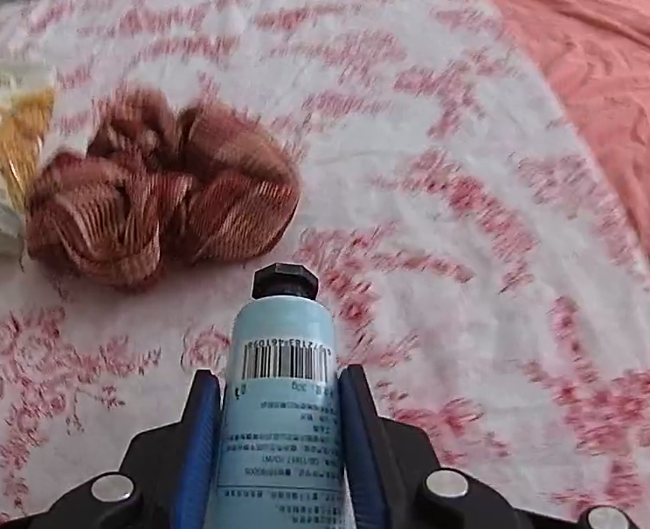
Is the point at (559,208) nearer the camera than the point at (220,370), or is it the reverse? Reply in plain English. The nearer one is the point at (220,370).
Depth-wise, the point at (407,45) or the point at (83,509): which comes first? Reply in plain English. The point at (83,509) is nearer the lens.
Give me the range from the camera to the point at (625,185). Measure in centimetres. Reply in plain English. Roughly 55.2 centimetres.
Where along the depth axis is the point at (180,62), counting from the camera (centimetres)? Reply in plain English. The depth is 27.6 centimetres.
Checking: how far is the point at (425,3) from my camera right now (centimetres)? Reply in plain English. About 31.6 centimetres from the camera.
